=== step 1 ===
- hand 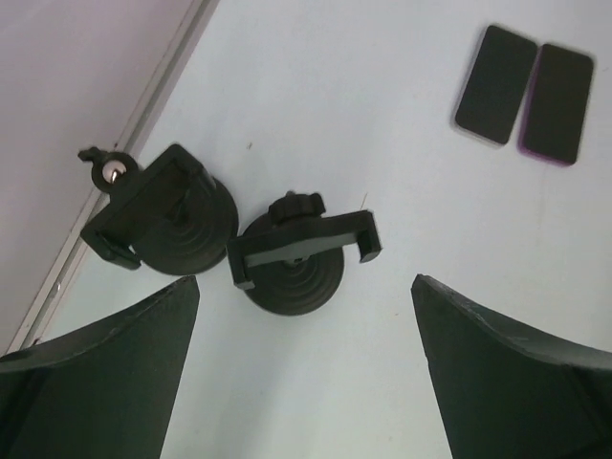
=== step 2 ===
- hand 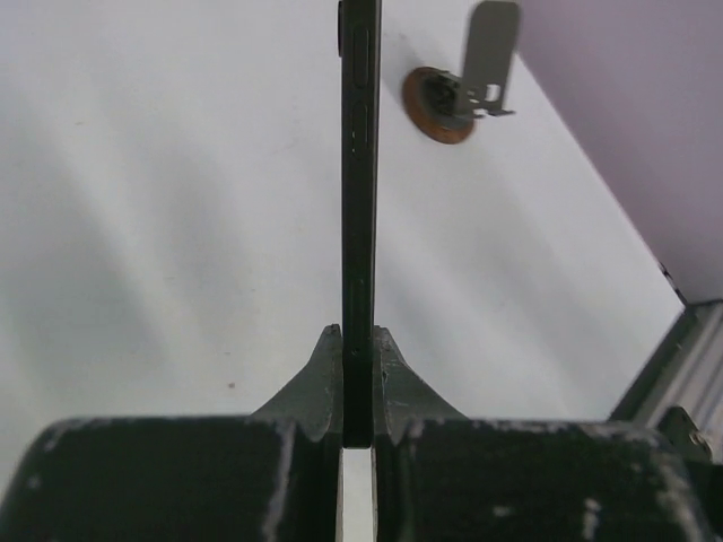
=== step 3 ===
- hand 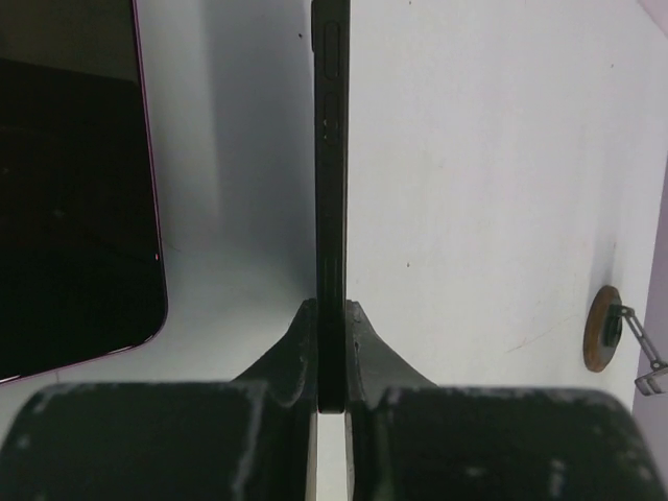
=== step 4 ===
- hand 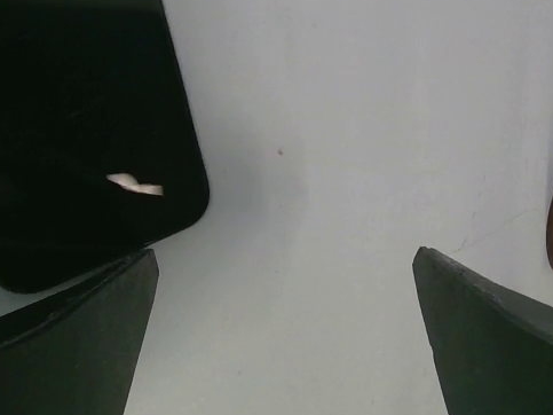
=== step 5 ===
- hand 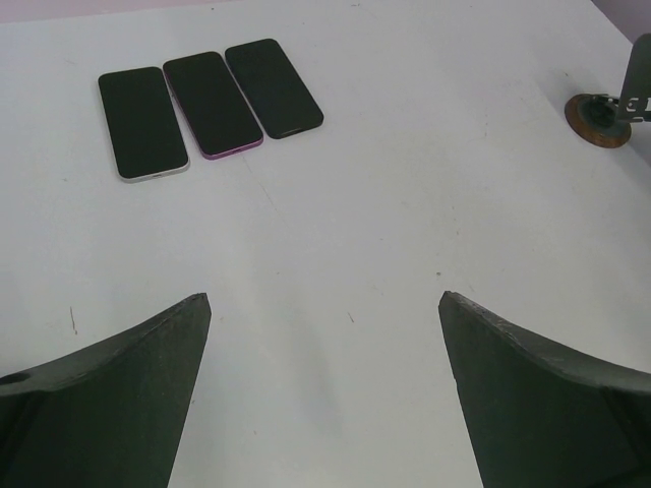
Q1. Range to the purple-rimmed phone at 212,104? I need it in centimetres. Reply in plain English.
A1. It's about 44.6 cm away.

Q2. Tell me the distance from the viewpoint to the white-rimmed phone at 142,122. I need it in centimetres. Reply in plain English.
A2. The camera is 42.0 cm from the white-rimmed phone at 142,122.

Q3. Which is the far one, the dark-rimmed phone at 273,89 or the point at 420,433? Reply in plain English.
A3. The dark-rimmed phone at 273,89 is more distant.

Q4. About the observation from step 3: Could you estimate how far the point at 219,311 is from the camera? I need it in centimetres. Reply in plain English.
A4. 14.6 cm from the camera.

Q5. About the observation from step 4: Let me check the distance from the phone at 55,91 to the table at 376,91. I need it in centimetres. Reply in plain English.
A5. Around 14.7 cm, point to point.

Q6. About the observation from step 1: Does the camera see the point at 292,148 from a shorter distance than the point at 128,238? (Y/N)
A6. N

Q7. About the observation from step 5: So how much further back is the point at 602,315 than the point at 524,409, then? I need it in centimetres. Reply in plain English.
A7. by 32.7 cm

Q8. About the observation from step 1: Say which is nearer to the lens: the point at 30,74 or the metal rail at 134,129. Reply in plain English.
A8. It looks like the point at 30,74 is nearer.

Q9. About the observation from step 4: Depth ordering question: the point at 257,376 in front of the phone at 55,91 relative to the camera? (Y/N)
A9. N

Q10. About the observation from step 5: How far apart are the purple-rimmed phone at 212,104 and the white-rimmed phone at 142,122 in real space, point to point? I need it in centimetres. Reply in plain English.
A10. That's roughly 7.7 cm.

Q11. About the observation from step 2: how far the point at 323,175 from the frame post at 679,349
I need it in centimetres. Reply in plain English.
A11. Best guess: 50.0 cm.

